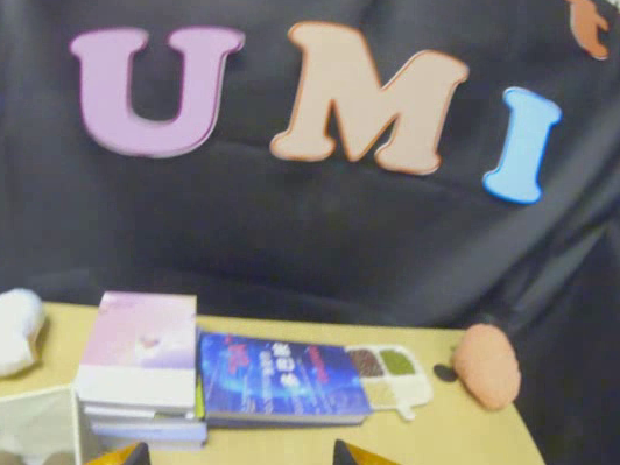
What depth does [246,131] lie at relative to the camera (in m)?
0.68

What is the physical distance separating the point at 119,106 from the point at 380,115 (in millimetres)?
481

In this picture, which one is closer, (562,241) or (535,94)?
(535,94)

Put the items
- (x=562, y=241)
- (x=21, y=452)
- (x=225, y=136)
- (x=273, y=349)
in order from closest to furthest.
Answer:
(x=21, y=452) → (x=273, y=349) → (x=225, y=136) → (x=562, y=241)

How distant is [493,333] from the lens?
674 millimetres

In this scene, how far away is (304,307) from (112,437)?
57.0 centimetres

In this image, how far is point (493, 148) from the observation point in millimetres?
759

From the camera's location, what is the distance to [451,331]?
85.8cm

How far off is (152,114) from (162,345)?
47.1 centimetres

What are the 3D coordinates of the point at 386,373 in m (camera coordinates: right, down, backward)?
(0.143, 0.280, -0.629)

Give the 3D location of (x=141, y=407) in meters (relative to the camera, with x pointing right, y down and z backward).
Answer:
(-0.197, 0.231, -0.373)

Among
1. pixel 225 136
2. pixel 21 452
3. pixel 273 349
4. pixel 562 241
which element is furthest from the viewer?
pixel 562 241

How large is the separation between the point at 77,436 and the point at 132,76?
65.6cm

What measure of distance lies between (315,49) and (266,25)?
0.10 meters

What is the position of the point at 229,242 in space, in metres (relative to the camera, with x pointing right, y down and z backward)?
(-0.166, 0.022, -0.777)

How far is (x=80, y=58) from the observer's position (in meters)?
0.55

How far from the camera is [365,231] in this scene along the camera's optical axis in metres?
0.81

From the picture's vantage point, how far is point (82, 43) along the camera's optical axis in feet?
1.76

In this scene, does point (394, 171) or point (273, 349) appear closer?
point (273, 349)

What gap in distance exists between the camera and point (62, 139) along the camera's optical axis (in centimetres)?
61.7

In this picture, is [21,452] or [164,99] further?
[164,99]

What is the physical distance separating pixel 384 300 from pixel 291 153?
446 mm

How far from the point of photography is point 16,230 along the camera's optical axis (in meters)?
0.68
